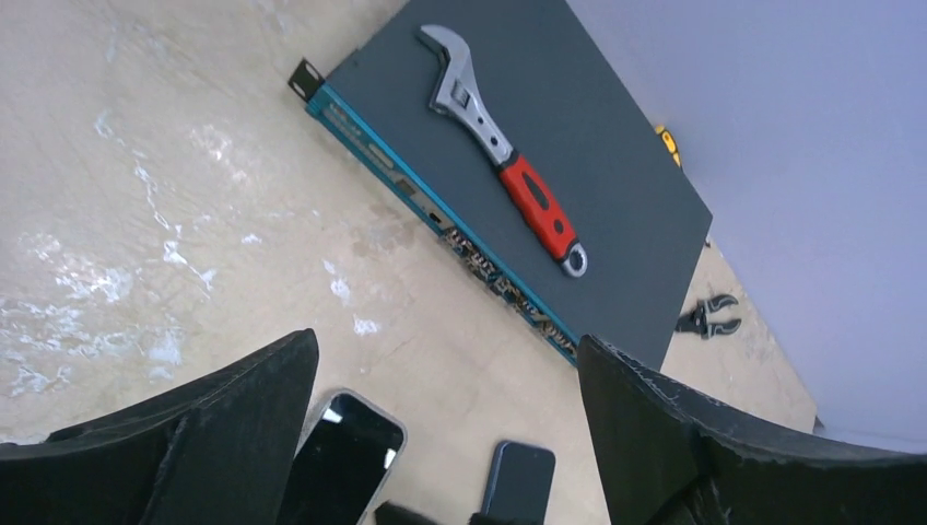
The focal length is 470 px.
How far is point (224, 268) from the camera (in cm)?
32.0
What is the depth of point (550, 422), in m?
0.475
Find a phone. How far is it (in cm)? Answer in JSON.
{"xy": [516, 497], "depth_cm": 42.9}
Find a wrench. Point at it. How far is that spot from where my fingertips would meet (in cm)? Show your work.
Where the fingertips would meet: pixel (445, 344), depth ~ 14.8 cm
Wrench: pixel (455, 103), depth ~ 37.8 cm
Ahead = object depth - fingertip depth = 37.8 - 14.8 = 23.0 cm
Right of the fingertips ~ -0.5 cm
Down from the fingertips ~ -15.6 cm
Total distance = sqrt(ahead**2 + right**2 + down**2) = sqrt(23.0**2 + (-0.5)**2 + (-15.6)**2) = 27.8 cm
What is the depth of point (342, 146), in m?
0.379
